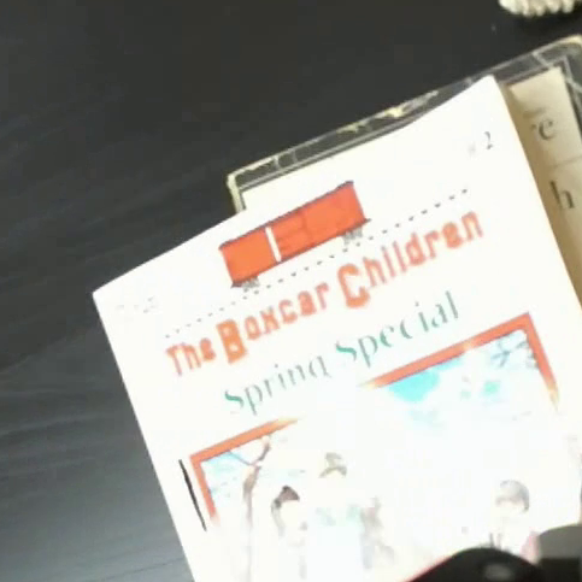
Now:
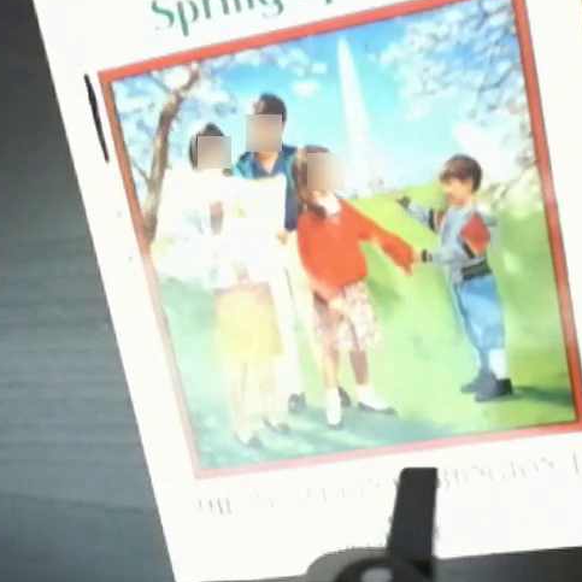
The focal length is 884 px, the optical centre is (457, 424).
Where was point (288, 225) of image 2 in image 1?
[365, 566]
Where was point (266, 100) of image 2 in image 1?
[329, 459]
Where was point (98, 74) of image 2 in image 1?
[189, 458]
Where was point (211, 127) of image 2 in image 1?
[286, 488]
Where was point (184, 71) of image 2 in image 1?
[258, 445]
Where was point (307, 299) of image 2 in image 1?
out of view
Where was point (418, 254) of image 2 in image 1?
hidden
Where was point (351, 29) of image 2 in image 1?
[391, 385]
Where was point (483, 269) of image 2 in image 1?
hidden
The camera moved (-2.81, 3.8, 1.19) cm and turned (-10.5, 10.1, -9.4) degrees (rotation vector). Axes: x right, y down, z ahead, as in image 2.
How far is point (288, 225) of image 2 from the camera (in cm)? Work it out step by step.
Match in image 1: (365, 566)
Lens distortion: small
With the camera's turn undone = (365, 566) rotated by (10.5, -10.1, 9.4) degrees = (196, 375)
Parallax in y = 375 - 225 = 150 px
Pixels from centre = 375 - 424 = -49 px
Depth = (focal length × move down - pixels from centre × move ahead) / parallax = (884 × 3.8 - (-49) × 1.19) / 150 = (3359.2 - (-58.31)) / 150 = 3417.51 / 150 = 22.8 cm
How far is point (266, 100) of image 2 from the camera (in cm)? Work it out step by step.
Match in image 1: (329, 459)
Lens distortion: small
With the camera's turn undone = (329, 459) rotated by (10.5, -10.1, 9.4) degrees = (171, 258)
Parallax in y = 258 - 100 = 158 px
Pixels from centre = 258 - 424 = -166 px
Depth = (focal length × move down - pixels from centre × move ahead) / parallax = (884 × 3.8 - (-166) × 1.19) / 158 = (3359.2 - (-197.54)) / 158 = 3556.74 / 158 = 22.5 cm
